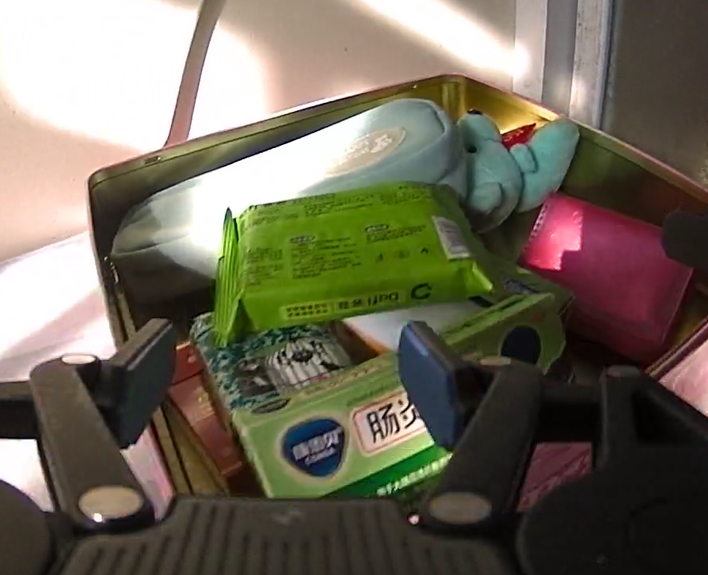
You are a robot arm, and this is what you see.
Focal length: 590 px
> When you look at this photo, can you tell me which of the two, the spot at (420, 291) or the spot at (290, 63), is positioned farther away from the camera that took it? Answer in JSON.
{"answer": "spot at (290, 63)"}
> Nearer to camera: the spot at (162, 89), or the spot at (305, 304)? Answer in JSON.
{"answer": "spot at (305, 304)"}
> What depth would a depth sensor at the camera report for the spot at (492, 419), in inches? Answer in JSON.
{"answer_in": 3.4}
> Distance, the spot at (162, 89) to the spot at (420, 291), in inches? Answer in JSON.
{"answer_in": 10.8}
